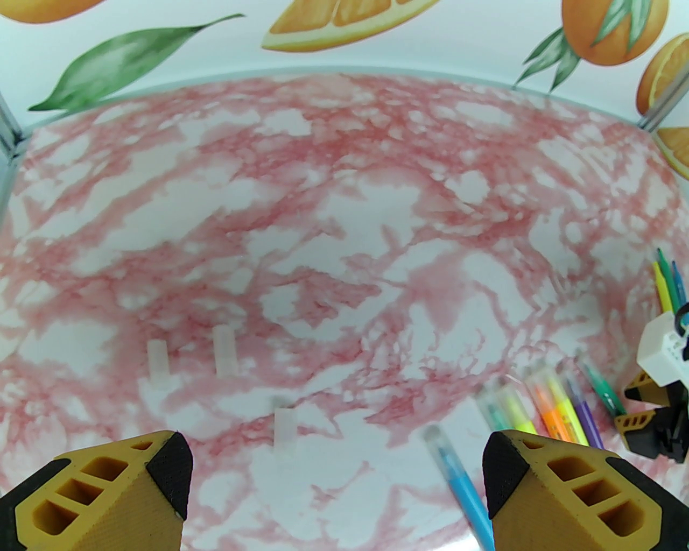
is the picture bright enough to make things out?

yes, it's brightly lit and easy to make out.

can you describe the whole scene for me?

a red and white marbled surface fills most of the view, with a few pale strips stuck on it and a group of colourful pens or markers toward the lower right. two yellow and black gripper fingers poke in at the bottom corners, and another black and yellow device with a white part sits at the right edge. behind the surface is a white backdrop printed with oranges and leaves.

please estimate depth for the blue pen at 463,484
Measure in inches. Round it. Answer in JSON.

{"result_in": 9}

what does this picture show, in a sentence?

a gripper's view of a marbled pink and white tabletop with colourful pens on the right side and a fruit-patterned backdrop behind it.

